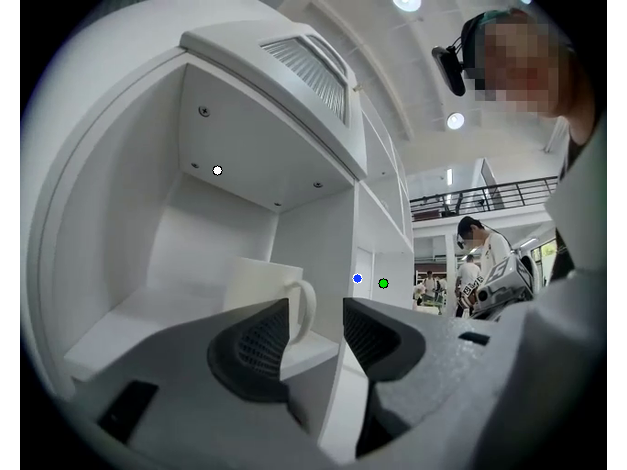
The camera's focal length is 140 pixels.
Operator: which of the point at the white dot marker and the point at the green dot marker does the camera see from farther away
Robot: The point at the green dot marker is deeper.
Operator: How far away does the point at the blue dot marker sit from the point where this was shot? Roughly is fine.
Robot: I'd say 66 cm.
